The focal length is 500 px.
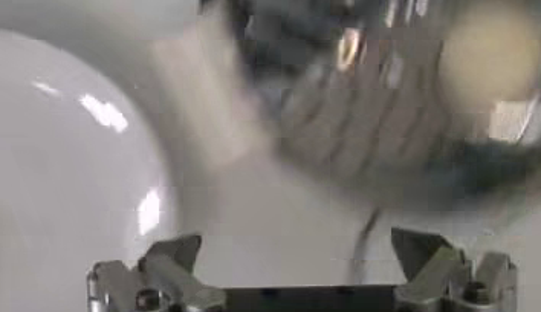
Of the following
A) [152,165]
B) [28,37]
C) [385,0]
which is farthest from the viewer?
[152,165]

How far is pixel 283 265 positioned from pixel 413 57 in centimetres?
26.2

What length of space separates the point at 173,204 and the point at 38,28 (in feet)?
0.640

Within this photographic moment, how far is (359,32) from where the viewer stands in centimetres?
34.5

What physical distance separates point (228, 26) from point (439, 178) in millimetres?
189

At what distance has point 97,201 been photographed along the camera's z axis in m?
0.467

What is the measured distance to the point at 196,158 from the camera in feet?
1.587

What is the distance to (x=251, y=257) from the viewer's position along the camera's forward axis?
510mm

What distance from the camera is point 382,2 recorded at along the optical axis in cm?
34.2

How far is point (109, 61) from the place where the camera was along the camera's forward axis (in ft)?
1.485

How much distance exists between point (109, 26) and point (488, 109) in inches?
12.85

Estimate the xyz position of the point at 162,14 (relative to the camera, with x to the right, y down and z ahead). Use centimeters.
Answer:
(-9.8, -12.9, 45.4)

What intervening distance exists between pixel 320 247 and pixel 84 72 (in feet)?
0.926

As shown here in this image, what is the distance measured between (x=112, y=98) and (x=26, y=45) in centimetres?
8.0

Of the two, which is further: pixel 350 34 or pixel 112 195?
pixel 112 195

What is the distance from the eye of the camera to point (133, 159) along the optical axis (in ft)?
1.510

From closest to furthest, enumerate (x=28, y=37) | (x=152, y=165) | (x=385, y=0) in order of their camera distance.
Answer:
(x=385, y=0)
(x=28, y=37)
(x=152, y=165)

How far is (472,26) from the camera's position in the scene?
34.4cm

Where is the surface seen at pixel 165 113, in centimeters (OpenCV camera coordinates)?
(-9.7, -4.0, 47.0)

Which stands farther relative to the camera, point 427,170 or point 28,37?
point 28,37

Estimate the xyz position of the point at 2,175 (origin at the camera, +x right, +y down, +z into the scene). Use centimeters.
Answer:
(-23.7, 1.6, 45.0)

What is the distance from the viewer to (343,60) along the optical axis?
1.141 ft

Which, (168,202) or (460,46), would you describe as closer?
(460,46)
